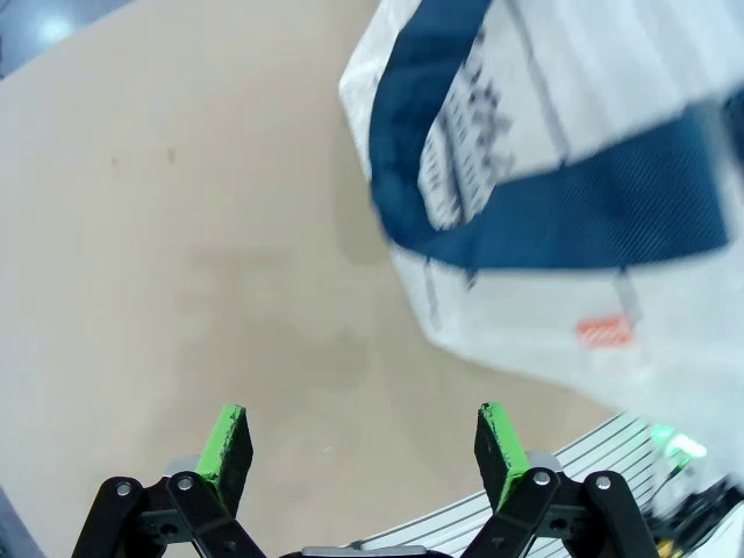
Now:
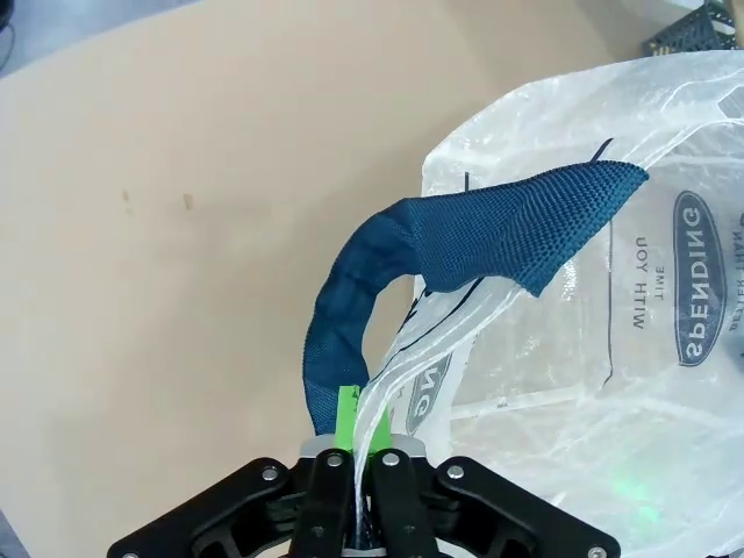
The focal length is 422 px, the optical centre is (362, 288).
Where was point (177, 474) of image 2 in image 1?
[178, 427]
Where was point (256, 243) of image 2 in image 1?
[232, 181]
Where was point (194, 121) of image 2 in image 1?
[166, 84]
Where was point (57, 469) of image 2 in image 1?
[62, 440]
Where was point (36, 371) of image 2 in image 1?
[37, 341]
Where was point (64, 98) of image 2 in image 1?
[48, 88]
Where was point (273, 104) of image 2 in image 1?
[236, 57]
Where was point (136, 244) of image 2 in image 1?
[122, 201]
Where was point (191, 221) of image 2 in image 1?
[170, 171]
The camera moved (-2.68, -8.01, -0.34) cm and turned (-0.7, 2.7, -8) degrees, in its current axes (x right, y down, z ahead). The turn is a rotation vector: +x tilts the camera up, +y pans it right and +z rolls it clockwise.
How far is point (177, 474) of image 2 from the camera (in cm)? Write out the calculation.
In image 1: (178, 427)
Lens distortion: too large to triangulate
Depth by eye ≈ 35.4 cm
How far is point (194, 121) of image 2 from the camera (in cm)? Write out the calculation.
In image 1: (166, 84)
Lens distortion: too large to triangulate
Depth by eye ≈ 34.9 cm
